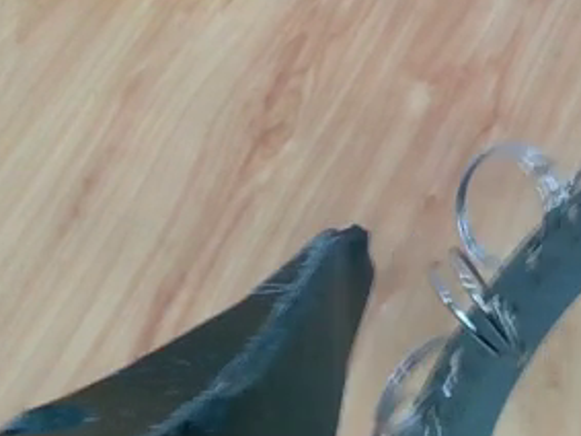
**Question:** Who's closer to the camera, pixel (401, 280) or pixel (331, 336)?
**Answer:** Pixel (331, 336).

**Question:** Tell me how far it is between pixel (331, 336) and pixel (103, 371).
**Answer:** Around 38.8 centimetres.

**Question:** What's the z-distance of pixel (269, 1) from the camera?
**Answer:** Around 55.8 centimetres.

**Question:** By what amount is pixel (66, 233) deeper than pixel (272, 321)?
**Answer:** Around 42.3 centimetres.

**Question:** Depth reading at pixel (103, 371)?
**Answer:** Around 49.7 centimetres.

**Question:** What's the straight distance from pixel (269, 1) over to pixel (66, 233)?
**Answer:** Around 18.0 centimetres.

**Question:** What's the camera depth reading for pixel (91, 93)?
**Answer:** Around 55.7 centimetres.

